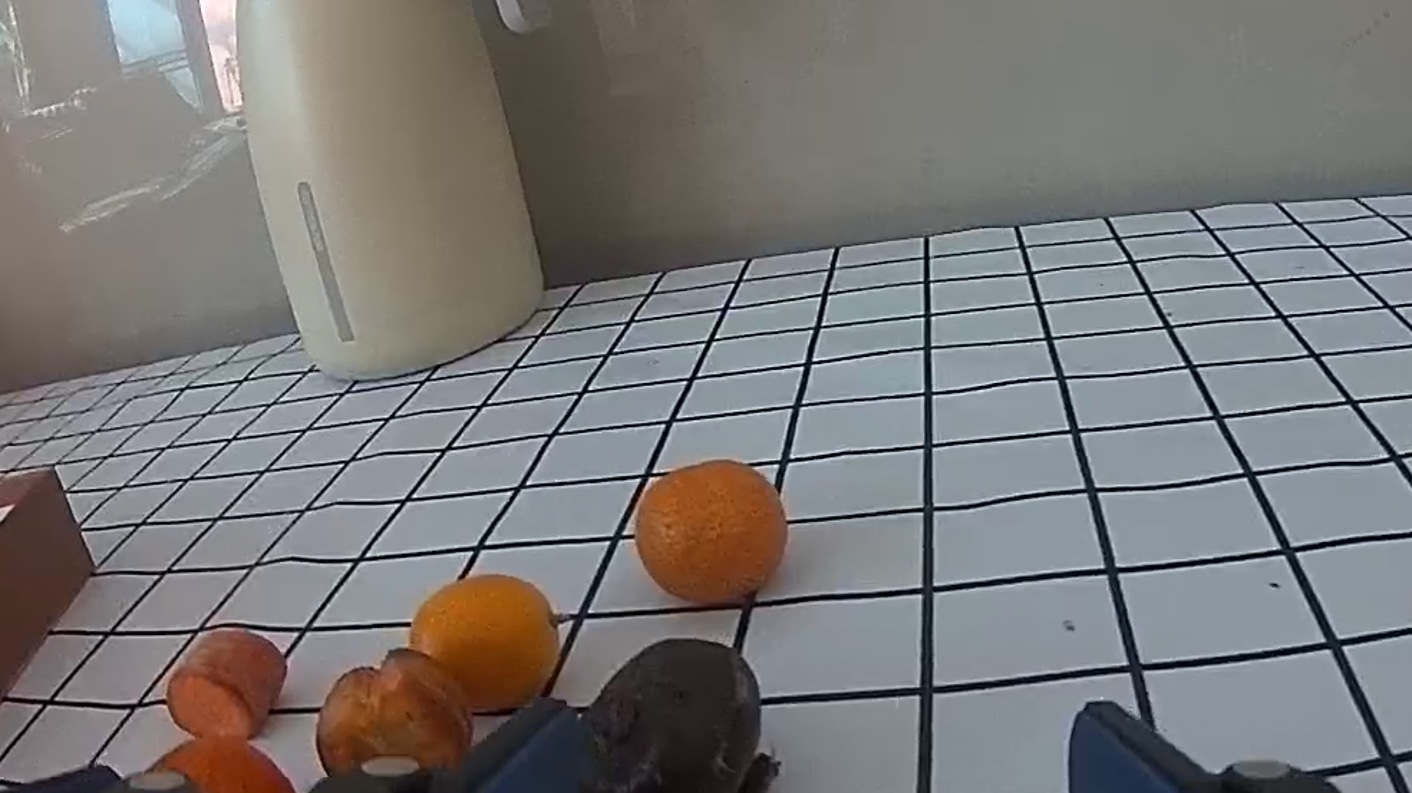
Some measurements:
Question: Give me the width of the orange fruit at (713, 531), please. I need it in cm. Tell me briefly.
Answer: For the orange fruit at (713, 531), the width is 4 centimetres.

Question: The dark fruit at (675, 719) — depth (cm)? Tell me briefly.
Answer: The depth at the dark fruit at (675, 719) is 20 centimetres.

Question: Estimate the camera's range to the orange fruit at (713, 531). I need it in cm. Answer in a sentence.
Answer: The picture puts the orange fruit at (713, 531) at a depth of 27 centimetres.

